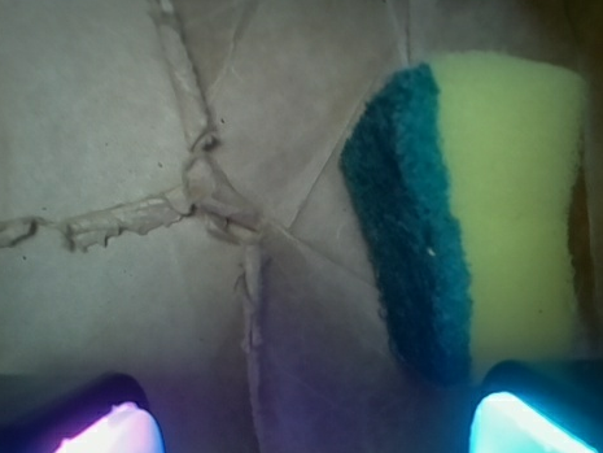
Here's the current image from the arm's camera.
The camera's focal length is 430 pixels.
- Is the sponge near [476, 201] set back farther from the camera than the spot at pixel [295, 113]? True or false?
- false
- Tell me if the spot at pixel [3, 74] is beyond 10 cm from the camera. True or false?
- false
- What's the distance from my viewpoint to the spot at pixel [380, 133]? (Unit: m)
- 0.066 m
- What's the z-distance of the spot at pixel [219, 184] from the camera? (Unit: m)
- 0.084 m
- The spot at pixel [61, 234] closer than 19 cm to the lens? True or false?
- true
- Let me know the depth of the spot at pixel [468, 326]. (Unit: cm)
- 7.2 cm
